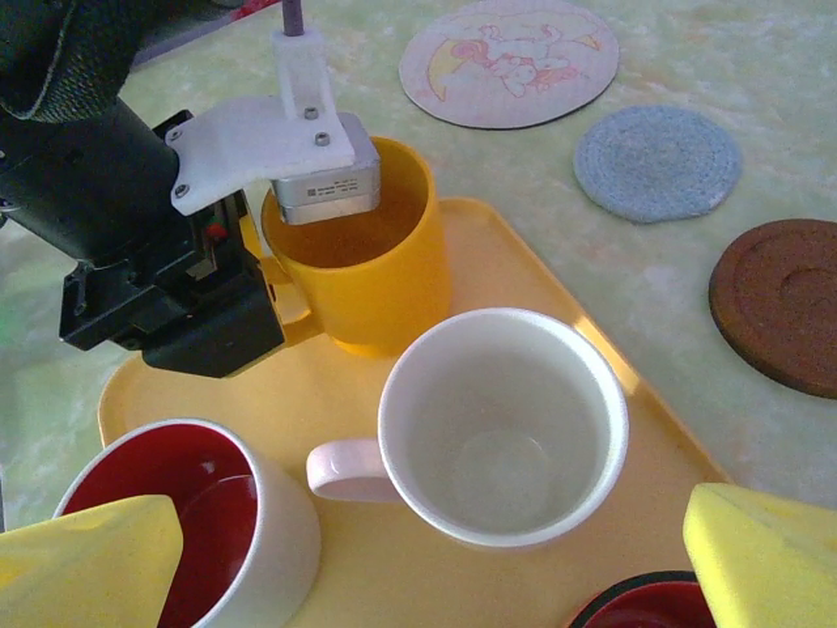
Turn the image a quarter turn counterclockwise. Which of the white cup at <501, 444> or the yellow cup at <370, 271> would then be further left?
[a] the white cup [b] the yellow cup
b

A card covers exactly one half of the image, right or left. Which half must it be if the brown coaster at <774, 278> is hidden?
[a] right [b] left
a

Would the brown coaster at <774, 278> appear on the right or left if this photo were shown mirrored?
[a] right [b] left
b

